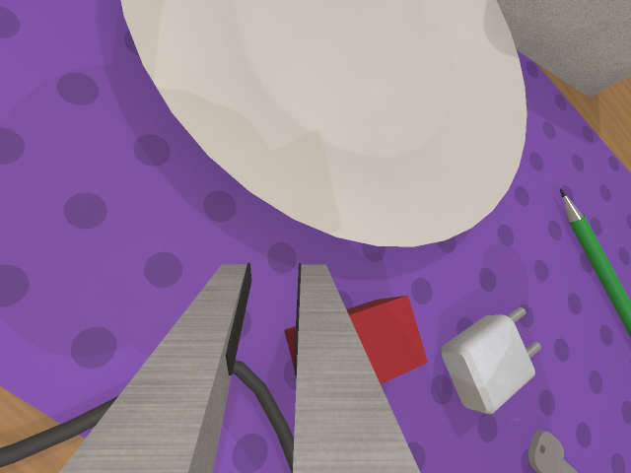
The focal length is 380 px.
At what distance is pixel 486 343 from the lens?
170 millimetres

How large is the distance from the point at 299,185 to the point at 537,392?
0.168 m

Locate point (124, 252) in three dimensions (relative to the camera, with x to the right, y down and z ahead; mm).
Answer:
(-66, 6, 133)

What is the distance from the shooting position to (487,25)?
0.762 feet

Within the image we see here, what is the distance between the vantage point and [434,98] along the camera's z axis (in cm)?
21.2

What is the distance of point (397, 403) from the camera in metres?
0.165

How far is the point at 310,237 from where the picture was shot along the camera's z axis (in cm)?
16.5

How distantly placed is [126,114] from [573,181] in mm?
270

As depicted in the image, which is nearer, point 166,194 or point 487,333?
point 166,194

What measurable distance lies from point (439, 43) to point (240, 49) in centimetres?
12.4

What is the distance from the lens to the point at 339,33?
0.632 ft

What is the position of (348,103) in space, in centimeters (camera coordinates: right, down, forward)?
(1.6, -6.4, 18.5)

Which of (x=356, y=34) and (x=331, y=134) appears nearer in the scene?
(x=331, y=134)

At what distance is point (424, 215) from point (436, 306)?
45 millimetres

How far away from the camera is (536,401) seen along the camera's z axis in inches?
7.89

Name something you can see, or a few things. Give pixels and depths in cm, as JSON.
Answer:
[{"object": "plate", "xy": [347, 105], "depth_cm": 18.4}, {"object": "pen", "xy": [598, 262], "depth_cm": 24.0}, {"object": "charger", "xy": [489, 362], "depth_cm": 16.8}, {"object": "key", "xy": [547, 454], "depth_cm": 19.1}]

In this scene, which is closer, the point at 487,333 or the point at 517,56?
the point at 487,333

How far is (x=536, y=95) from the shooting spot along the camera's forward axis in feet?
0.864
